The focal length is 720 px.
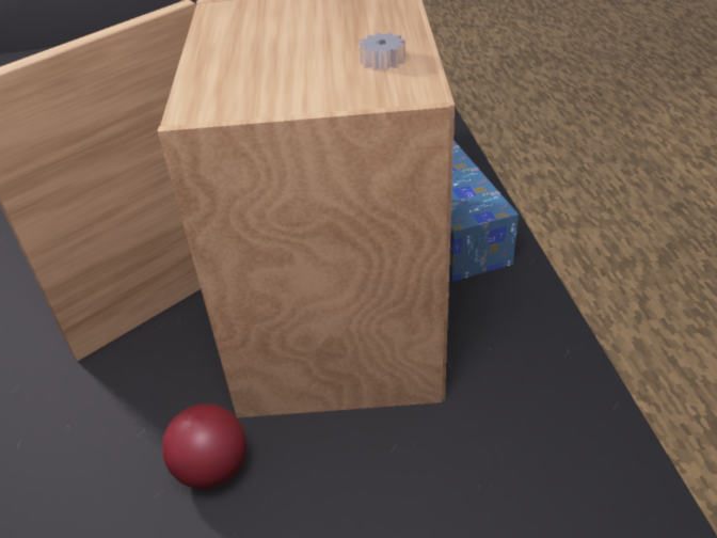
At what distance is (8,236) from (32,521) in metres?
0.434

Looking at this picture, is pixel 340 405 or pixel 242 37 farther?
pixel 340 405

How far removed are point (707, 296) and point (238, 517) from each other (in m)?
1.513

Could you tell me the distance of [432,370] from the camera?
646 mm

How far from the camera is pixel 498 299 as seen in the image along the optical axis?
0.775 meters

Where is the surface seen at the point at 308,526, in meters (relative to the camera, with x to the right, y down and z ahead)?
(-0.041, 0.211, 0.589)

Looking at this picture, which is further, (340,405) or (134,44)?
(340,405)

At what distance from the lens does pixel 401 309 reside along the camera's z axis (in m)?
0.593

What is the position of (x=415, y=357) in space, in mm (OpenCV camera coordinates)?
(50, 77, 633)

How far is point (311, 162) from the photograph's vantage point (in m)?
0.495

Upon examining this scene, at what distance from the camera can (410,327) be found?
1.993ft

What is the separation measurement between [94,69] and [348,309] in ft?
0.970

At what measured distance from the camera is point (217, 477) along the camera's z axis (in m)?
0.587

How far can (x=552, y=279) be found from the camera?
0.794 metres

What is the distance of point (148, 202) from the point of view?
2.320 feet

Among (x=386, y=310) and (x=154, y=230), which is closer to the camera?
(x=386, y=310)

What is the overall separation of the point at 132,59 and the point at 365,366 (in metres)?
0.338
